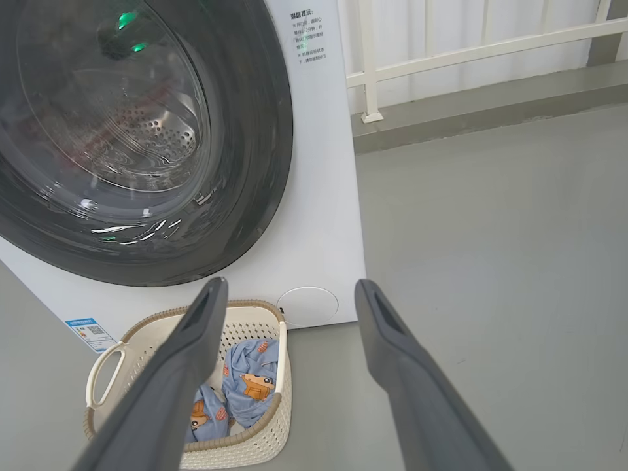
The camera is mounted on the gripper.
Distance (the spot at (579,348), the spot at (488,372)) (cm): 13.7
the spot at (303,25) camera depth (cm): 31.1
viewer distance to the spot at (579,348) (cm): 49.6
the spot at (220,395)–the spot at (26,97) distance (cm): 49.5
